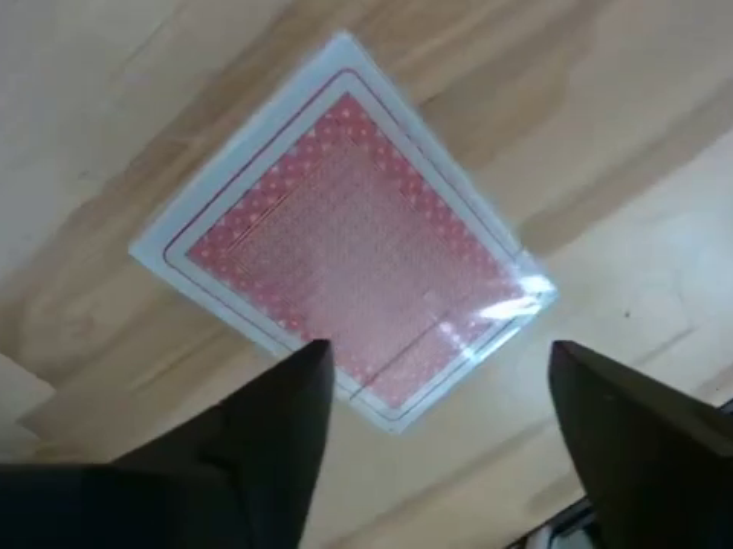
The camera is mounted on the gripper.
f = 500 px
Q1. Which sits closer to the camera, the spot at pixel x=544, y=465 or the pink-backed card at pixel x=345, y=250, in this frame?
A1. the pink-backed card at pixel x=345, y=250

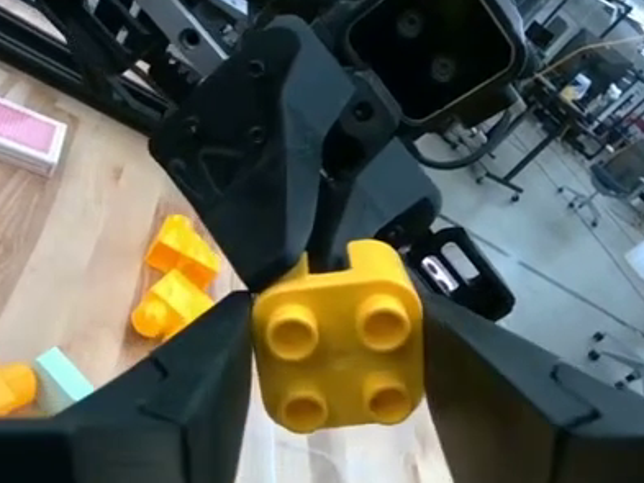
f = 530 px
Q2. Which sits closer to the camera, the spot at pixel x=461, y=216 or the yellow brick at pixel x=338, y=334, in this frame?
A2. the yellow brick at pixel x=338, y=334

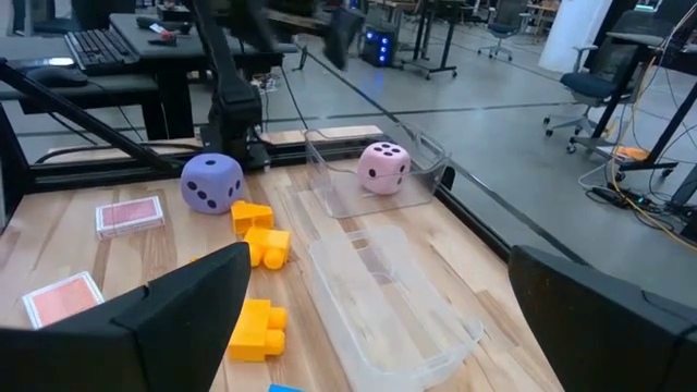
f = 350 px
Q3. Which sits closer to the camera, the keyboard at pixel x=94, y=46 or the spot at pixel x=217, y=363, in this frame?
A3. the spot at pixel x=217, y=363

